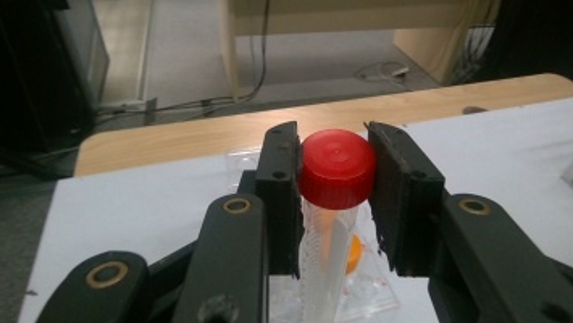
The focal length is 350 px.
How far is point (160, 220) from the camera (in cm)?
32.1
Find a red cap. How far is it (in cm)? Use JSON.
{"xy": [338, 155], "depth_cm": 10.0}
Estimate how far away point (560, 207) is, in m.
0.36
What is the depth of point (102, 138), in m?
0.44
